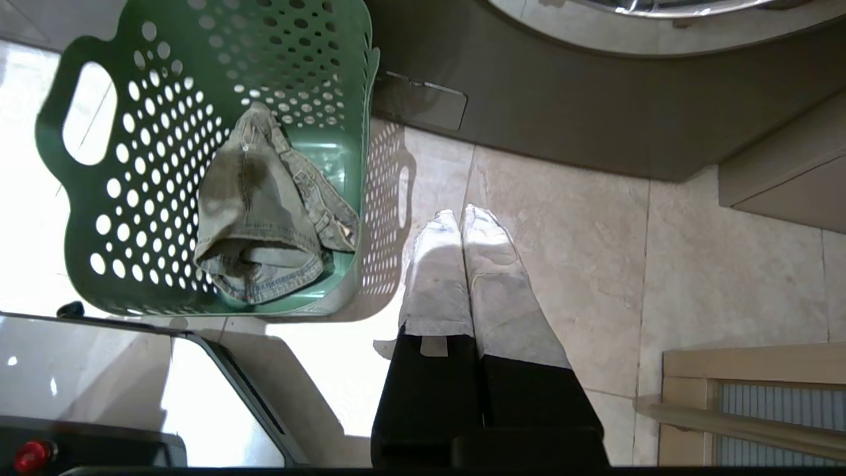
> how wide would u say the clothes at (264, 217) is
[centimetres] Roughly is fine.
Looks like 21 cm.
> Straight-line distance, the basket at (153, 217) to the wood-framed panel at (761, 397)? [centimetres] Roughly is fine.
Just about 75 cm.
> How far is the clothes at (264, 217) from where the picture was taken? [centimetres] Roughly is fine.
The clothes at (264, 217) sits about 57 cm away.
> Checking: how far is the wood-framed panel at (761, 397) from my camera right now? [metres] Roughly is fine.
The wood-framed panel at (761, 397) sits about 0.50 m away.
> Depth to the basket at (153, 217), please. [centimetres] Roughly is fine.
That's 49 cm.
